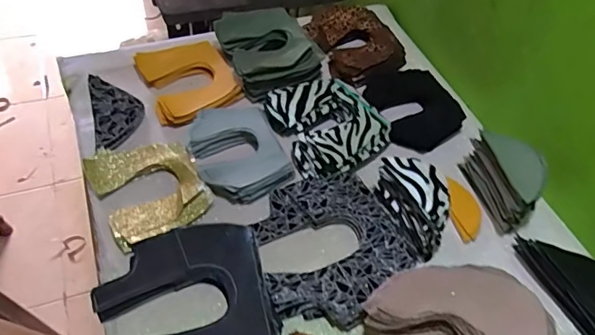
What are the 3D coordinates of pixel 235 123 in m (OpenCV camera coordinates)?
(-0.090, -0.064, 0.738)

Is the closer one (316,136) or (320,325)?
(320,325)

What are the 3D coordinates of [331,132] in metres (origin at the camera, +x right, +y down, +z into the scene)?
(0.049, -0.049, 0.712)

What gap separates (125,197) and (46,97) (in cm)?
132.0

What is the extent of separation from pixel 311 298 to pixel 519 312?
0.765 feet

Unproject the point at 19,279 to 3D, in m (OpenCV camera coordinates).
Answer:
(-0.737, 0.297, 1.355)

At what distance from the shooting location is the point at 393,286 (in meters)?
0.574

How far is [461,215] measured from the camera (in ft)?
2.239

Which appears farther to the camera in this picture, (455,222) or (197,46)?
(197,46)

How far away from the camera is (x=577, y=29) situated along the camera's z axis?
61.1 cm

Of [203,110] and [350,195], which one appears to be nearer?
[350,195]

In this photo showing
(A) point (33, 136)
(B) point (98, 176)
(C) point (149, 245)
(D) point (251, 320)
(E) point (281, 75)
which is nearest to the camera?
(D) point (251, 320)

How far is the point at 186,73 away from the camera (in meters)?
0.829

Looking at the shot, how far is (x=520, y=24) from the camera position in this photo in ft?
2.229

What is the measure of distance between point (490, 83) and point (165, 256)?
1.807 ft

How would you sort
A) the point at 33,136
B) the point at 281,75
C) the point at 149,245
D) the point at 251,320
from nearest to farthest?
1. the point at 251,320
2. the point at 149,245
3. the point at 281,75
4. the point at 33,136

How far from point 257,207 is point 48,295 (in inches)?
37.01

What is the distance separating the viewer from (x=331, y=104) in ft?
2.540

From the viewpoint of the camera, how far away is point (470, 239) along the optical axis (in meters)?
0.669

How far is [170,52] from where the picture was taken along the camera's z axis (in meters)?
0.841

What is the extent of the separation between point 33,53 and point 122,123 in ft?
4.836

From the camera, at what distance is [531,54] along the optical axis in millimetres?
676

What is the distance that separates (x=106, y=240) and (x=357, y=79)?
1.534 ft
